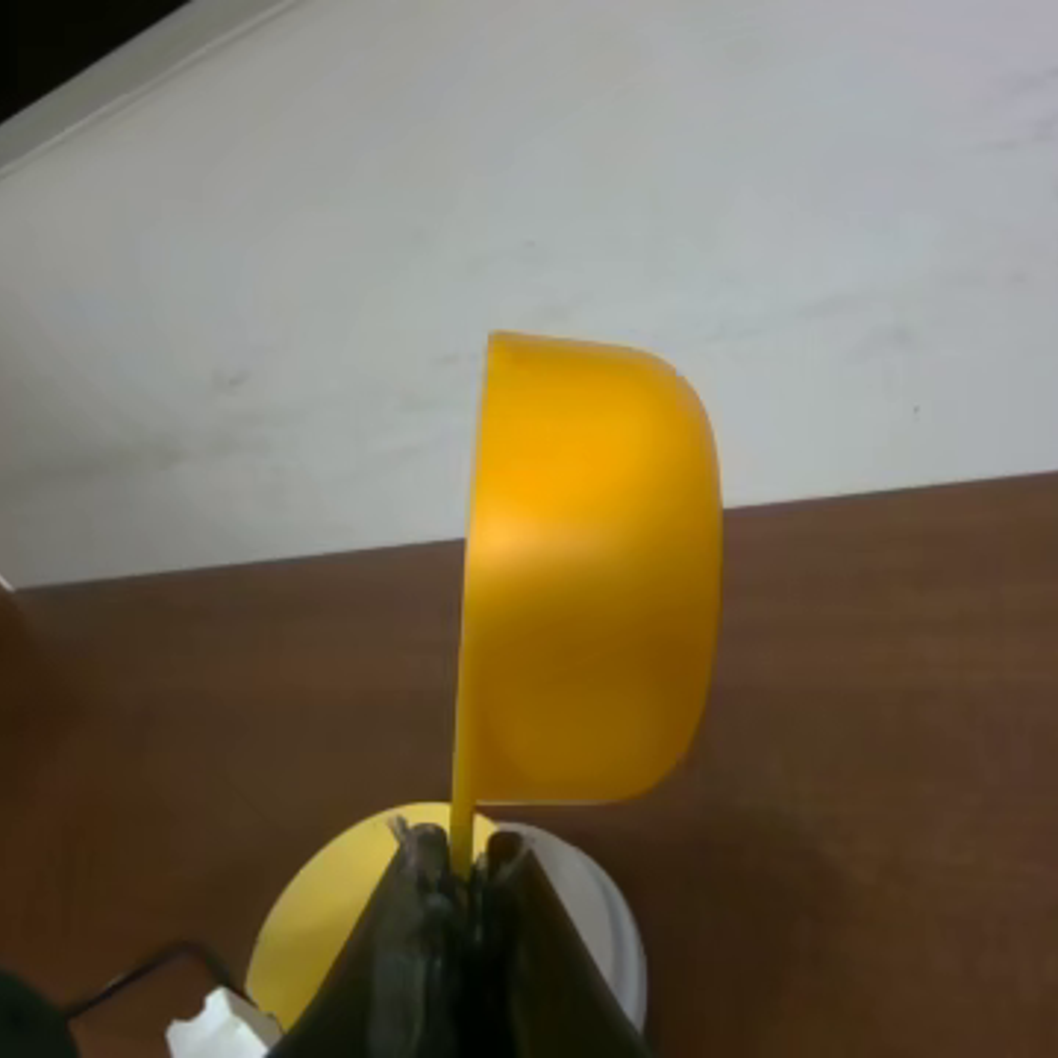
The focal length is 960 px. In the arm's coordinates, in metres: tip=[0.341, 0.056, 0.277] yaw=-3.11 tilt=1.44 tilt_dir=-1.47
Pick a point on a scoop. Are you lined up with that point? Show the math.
Scoop: pixel (595, 574)
Going straight down, the gripper lands: below the picture
Error right in the picture ≈ 0.021 m
Error up in the picture ≈ 0.015 m
Picture right, in the arm's axes = (cos(yaw), sin(yaw)) = (cos(-3.11), sin(-3.11)) = (-1.000, -0.032)
Picture up, in the arm's axes = (-sin(yaw), cos(yaw)) = (0.032, -1.000)
Move = error right × picture right + error up × picture up = 0.021 × (-1.000, -0.032) + 0.015 × (0.032, -1.000) = (-0.021, -0.016) m
New position = tip + move = (0.341, 0.056) + (-0.021, -0.016) = (0.320, 0.040) m
Distance to move = √((-0.021)² + (-0.016)²) = 0.026 m
Lined up (within 0.02 m)? 0.026 ≥ 0.02, so no
